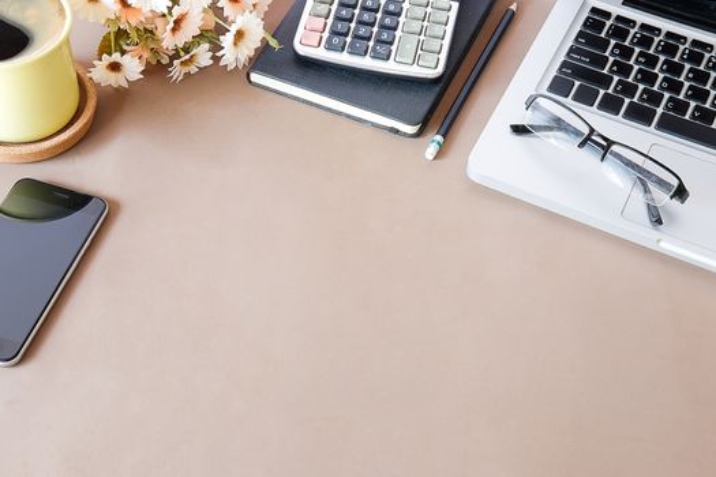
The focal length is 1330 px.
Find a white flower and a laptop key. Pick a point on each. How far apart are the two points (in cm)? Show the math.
White flower: pixel (242, 41), depth ≈ 101.7 cm
Laptop key: pixel (585, 75), depth ≈ 104.2 cm
Gap in the image plane ≈ 26.8 cm
Depth gap = 104.2 − 101.7 = 2.5 cm
Distance = √(gap in the image plane² + depth gap²) = √(26.8² + 2.5²) = 26.9 cm
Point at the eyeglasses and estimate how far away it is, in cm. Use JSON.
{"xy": [607, 150], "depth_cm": 99.7}
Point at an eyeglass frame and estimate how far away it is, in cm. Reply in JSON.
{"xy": [608, 145], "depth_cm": 99.5}
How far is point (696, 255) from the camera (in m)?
0.969
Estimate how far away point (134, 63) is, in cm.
102.1
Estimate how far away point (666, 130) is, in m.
1.016
